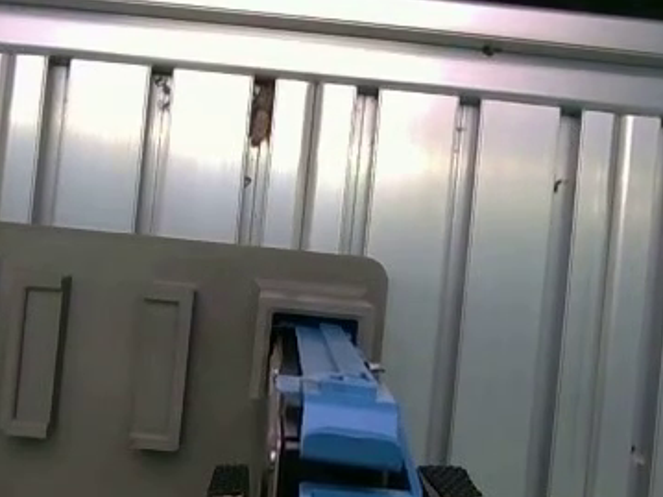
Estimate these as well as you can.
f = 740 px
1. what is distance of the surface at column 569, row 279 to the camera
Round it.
Around 29 centimetres
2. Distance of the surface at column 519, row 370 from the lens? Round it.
Around 29 centimetres
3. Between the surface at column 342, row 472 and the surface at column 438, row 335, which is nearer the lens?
The surface at column 342, row 472
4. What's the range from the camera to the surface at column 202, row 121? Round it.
Around 28 centimetres
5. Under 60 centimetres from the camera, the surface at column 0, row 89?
Yes
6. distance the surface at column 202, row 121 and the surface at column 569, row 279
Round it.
Around 15 centimetres
